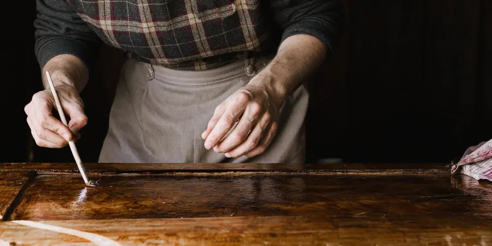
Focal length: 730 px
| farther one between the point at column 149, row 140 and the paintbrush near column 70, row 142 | The point at column 149, row 140 |
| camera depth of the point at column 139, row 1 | 1.30 m |
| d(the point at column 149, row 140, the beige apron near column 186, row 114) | 0.10 m |
